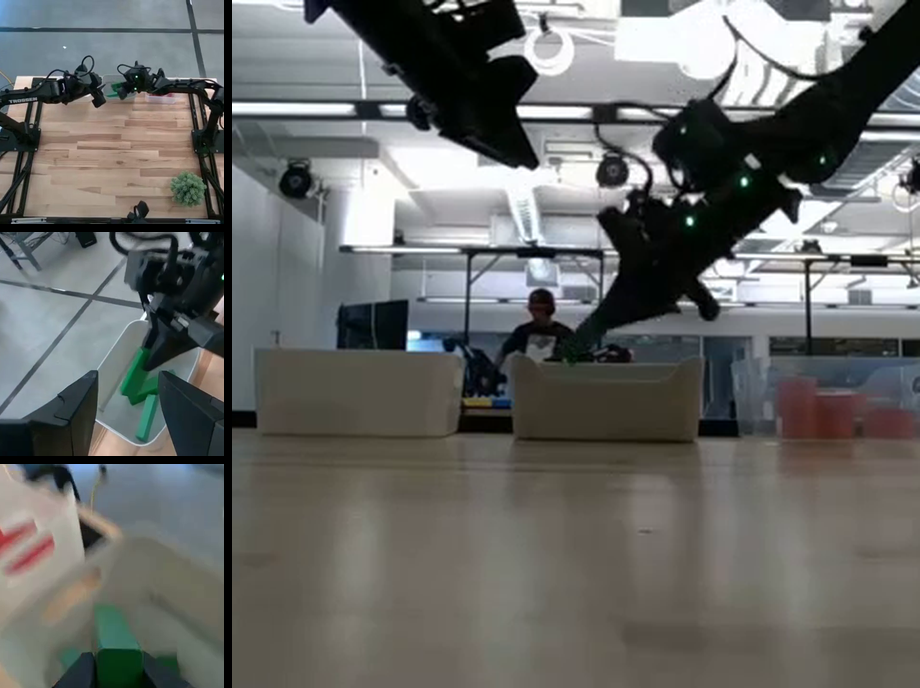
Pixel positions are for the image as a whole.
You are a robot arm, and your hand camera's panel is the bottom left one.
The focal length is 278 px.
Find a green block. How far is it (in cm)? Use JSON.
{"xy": [117, 667], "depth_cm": 8.8}
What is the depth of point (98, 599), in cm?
22.9
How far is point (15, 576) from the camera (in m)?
0.246
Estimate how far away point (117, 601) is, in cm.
24.3
